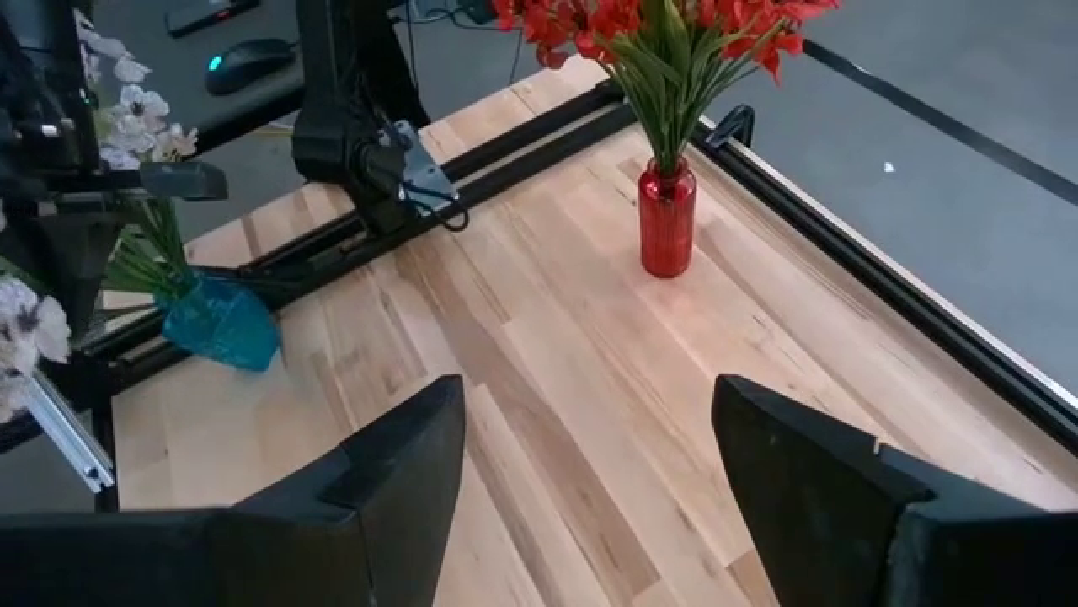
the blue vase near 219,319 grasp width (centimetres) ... 7.9
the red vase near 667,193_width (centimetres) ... 4.8
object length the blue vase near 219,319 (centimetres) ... 11.8
